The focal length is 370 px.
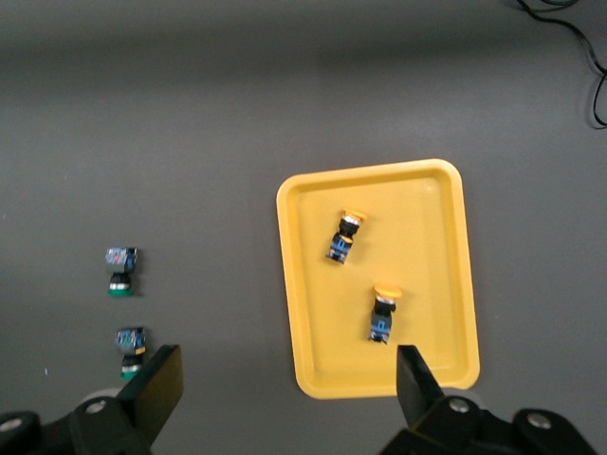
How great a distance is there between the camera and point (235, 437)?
59.6 cm

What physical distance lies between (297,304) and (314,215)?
13.7 centimetres

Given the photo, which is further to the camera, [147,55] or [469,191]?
[147,55]

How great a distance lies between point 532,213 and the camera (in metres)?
0.527

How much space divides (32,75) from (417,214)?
0.684 meters

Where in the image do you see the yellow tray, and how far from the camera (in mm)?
(303,284), 570 mm

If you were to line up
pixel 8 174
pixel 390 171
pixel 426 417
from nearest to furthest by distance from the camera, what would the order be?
pixel 426 417, pixel 390 171, pixel 8 174

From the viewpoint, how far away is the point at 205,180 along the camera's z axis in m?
0.589

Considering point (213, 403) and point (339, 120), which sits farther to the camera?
point (213, 403)

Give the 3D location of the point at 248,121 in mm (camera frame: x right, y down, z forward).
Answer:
(-91, -169, 577)

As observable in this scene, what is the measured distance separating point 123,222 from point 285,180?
0.282m

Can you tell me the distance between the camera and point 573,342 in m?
0.525

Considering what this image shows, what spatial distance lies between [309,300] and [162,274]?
24.7 cm

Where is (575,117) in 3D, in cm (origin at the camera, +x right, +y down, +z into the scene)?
(38.2, -15.9, 51.6)

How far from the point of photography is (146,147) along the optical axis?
1.971 feet

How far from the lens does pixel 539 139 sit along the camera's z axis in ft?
1.716

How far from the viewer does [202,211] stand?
59.2cm

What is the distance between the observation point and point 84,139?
61.5cm
